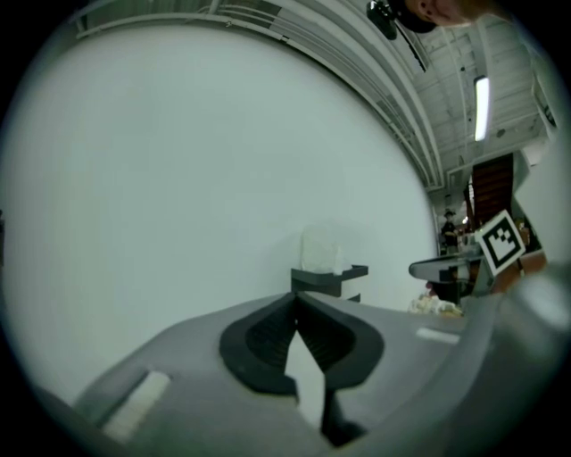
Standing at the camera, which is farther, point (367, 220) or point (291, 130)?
point (367, 220)

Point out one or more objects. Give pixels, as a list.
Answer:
- holder (328, 281)
- roll (323, 249)

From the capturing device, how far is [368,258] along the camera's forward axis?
0.521 m

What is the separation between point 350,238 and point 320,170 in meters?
0.262

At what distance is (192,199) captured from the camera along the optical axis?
0.230 metres

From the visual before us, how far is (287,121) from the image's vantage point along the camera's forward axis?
1.252 feet

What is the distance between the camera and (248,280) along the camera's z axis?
0.882ft

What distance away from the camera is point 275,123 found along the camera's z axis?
353mm

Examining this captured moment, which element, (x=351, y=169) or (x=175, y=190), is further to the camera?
(x=351, y=169)

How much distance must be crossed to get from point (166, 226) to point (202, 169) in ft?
0.446

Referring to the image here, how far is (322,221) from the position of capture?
1.303 ft

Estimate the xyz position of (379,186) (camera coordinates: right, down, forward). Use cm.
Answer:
(52.0, -23.7, 66.9)

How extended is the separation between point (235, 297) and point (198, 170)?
0.278 meters

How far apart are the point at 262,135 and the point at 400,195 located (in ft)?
3.558

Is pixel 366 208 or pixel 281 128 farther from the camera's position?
pixel 366 208

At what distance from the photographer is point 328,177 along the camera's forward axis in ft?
1.436

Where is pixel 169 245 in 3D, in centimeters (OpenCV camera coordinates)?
(-22.3, 3.5, 20.1)

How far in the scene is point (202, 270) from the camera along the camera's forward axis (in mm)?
227
